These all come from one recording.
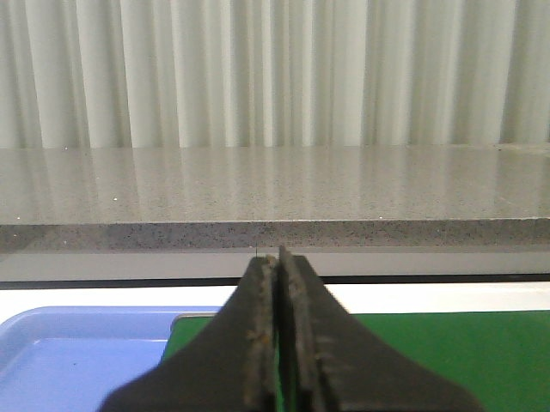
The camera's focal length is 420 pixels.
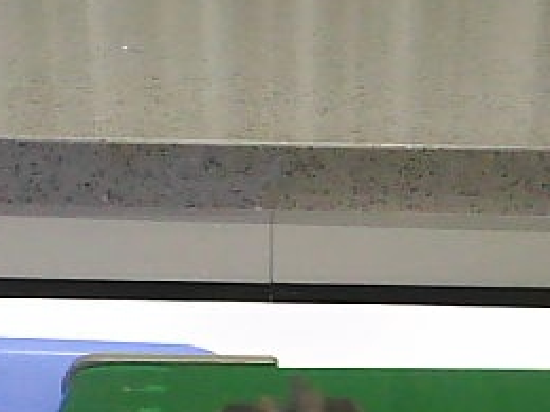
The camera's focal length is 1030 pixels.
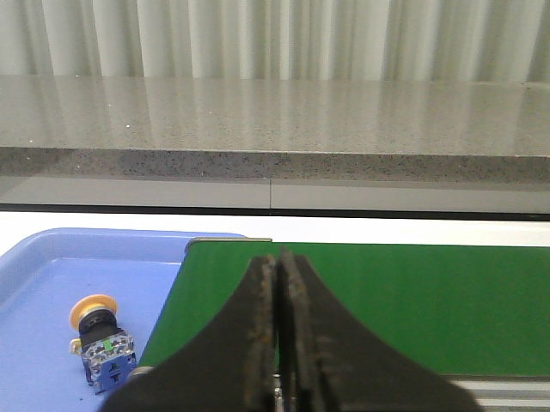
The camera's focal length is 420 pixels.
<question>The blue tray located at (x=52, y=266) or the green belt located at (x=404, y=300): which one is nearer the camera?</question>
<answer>the green belt</answer>
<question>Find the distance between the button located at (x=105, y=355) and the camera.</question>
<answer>314mm</answer>
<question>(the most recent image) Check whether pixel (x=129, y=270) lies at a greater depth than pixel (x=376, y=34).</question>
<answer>no</answer>
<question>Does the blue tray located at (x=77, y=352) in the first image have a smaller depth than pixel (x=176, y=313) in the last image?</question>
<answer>no</answer>
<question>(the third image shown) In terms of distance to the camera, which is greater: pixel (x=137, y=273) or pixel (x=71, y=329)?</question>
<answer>pixel (x=137, y=273)</answer>
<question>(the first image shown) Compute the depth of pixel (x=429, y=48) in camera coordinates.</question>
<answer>1037mm</answer>
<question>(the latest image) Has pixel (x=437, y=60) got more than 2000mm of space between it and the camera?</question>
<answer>no</answer>
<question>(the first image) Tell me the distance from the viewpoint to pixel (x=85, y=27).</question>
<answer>1038mm</answer>
